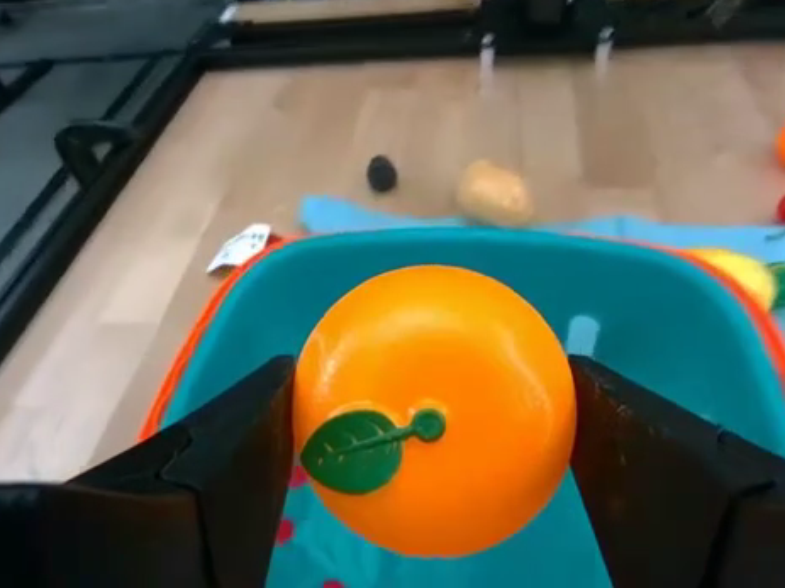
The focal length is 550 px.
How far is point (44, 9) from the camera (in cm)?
344.8
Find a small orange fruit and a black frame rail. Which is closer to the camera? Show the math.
Small orange fruit: at (433, 360), depth ≈ 8.8 cm
Black frame rail: at (541, 17), depth ≈ 51.8 cm
Comparison: 8.8 < 51.8
Answer: small orange fruit
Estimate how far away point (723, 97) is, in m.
0.451
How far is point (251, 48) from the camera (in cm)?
60.2
